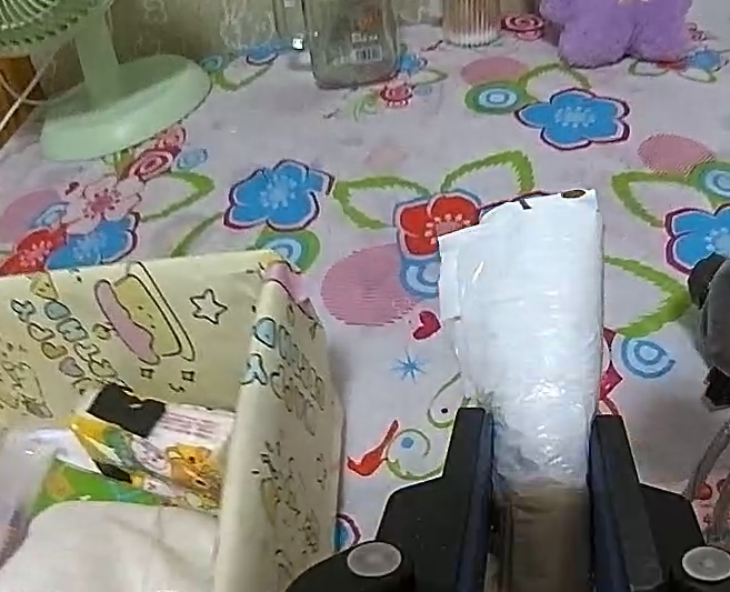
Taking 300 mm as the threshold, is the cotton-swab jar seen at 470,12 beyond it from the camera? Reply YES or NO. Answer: YES
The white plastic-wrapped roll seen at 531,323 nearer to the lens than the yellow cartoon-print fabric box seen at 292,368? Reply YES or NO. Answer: YES
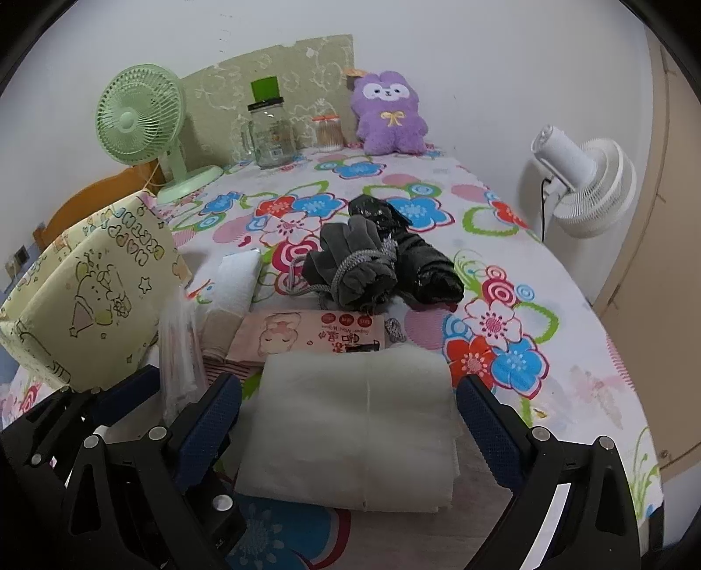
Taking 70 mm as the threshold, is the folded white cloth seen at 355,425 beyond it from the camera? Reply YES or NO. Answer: YES
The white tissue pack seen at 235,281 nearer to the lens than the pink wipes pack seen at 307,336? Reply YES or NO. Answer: NO
